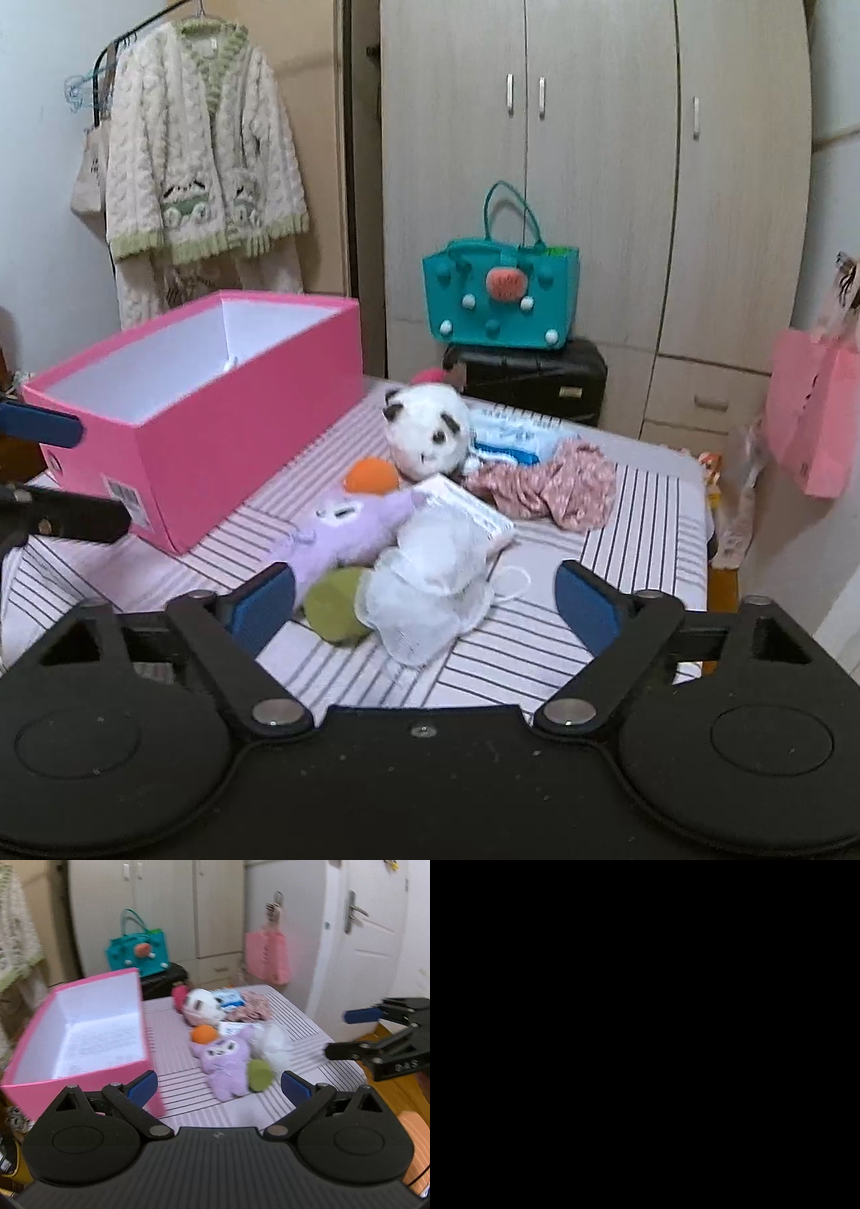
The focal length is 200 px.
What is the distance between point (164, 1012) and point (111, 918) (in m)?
0.802

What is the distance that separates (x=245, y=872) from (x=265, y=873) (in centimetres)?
23.3

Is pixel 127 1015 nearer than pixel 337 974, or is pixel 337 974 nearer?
pixel 127 1015

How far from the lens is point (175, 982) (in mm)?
1010

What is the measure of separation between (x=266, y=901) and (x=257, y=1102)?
1.128 m

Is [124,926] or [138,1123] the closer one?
[138,1123]

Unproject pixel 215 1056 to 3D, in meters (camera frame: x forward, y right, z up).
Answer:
(0.291, -0.002, -0.044)

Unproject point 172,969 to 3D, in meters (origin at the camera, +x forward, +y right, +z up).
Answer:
(1.021, -0.236, 0.301)

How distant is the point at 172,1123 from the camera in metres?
0.234

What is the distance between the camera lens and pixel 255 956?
1.116m

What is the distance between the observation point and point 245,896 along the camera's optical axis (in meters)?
1.142

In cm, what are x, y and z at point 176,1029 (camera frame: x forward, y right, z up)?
(39.9, -8.2, -0.8)

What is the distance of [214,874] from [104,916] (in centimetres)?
68.1

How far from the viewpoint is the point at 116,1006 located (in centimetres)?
41.4

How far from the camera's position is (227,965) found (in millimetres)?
1378

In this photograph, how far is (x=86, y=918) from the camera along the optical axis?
0.768 m

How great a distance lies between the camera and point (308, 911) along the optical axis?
74.2 cm

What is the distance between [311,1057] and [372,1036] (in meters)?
1.569

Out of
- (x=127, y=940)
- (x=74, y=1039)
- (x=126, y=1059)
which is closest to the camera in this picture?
(x=126, y=1059)

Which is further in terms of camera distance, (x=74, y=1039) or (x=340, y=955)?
(x=340, y=955)

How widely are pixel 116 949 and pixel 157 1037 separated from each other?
656 millimetres

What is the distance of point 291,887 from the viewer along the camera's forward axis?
77.4 centimetres

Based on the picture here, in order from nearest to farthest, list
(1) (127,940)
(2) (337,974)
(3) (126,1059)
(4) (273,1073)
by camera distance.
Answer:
(4) (273,1073) → (3) (126,1059) → (1) (127,940) → (2) (337,974)
